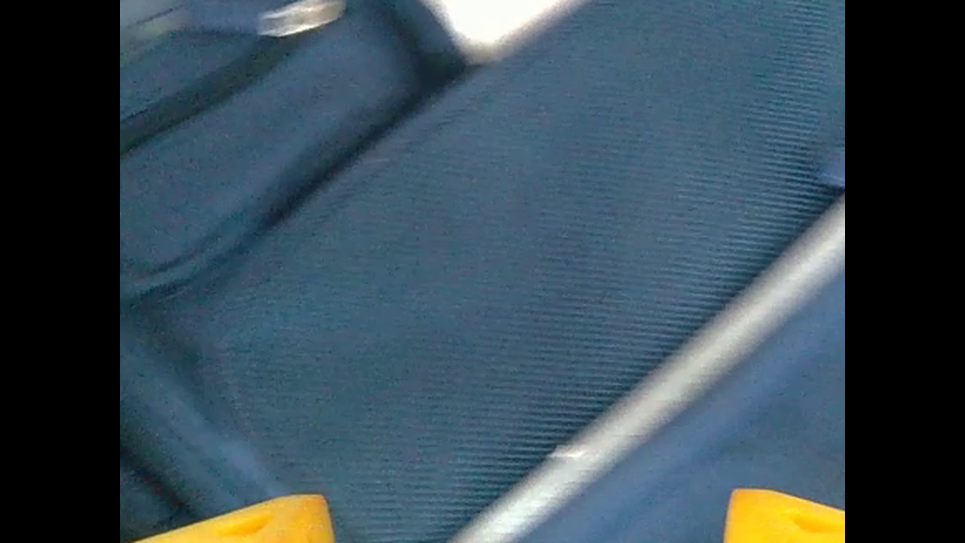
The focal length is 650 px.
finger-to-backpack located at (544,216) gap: 5 inches.
